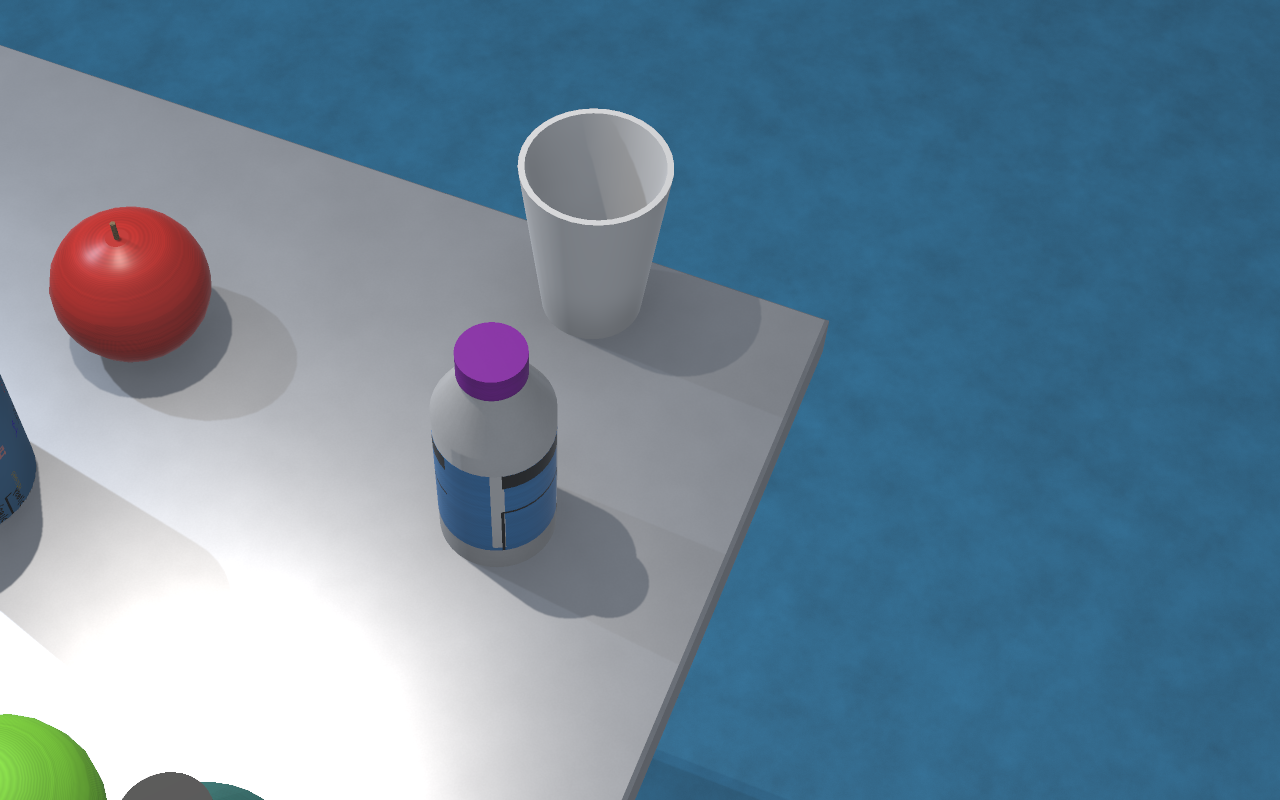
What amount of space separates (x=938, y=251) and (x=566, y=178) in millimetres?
1270

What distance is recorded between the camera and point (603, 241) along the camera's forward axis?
800mm

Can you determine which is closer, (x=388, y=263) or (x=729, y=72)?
(x=388, y=263)

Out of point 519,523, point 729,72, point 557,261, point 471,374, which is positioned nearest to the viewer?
point 471,374

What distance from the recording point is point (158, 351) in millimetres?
831

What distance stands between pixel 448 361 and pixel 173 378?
13.1cm

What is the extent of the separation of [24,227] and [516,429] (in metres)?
0.33

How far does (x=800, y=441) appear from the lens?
1.90 metres

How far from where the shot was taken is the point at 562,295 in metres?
0.85

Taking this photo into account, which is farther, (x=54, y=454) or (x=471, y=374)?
(x=54, y=454)

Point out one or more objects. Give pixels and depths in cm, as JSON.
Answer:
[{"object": "bottle", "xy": [495, 449], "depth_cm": 72.6}]

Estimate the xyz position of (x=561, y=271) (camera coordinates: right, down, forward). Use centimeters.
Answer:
(-3.6, -6.0, 82.9)

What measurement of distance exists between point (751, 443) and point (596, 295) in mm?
101

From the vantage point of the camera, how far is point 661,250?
2046mm

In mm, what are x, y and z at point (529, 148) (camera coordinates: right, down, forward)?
(-50, -115, 815)

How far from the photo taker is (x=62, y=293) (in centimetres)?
81.3

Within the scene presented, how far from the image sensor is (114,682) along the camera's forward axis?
0.76m

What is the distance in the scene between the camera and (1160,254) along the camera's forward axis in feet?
6.81
